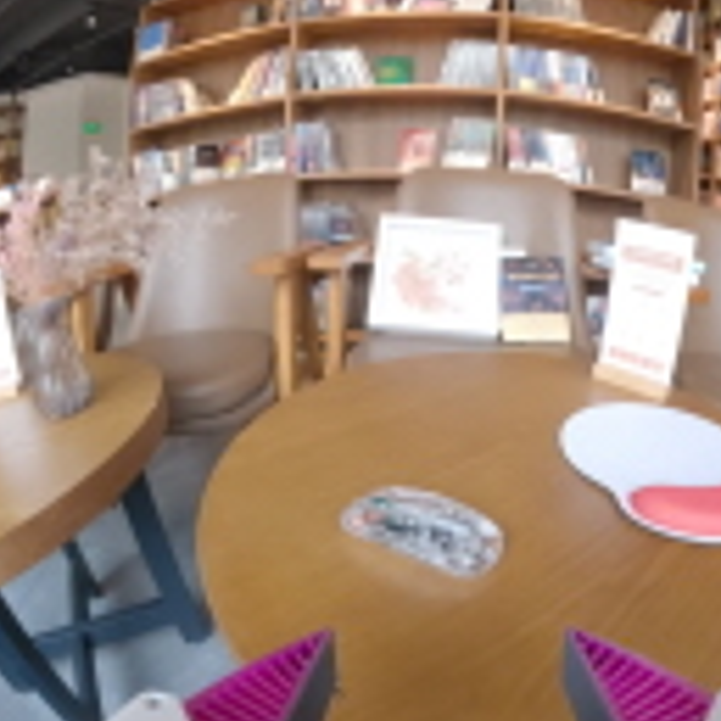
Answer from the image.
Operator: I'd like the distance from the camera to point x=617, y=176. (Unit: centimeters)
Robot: 201.7 cm
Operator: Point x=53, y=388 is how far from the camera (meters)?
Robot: 0.550 m
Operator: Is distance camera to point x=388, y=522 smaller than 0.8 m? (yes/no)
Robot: yes
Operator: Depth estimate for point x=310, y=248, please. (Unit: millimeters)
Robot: 1079 mm
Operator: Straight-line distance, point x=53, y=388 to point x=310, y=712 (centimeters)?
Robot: 59.9 cm
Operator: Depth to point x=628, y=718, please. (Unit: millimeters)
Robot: 76 mm
